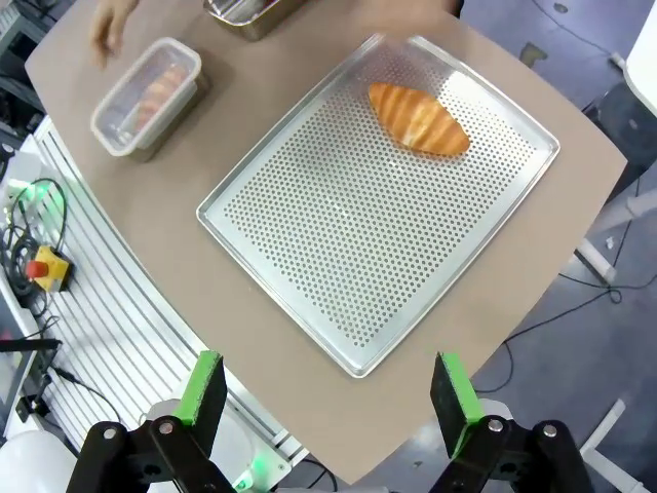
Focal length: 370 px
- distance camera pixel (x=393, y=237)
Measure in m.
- About 0.447 m.
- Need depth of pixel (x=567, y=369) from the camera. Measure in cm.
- About 118.6 cm.
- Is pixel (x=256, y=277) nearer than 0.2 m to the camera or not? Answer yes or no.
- No.
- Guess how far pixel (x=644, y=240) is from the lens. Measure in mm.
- About 1180 mm.
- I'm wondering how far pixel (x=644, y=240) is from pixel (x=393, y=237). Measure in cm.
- About 145.9 cm.
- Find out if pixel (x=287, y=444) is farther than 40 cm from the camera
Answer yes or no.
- Yes.
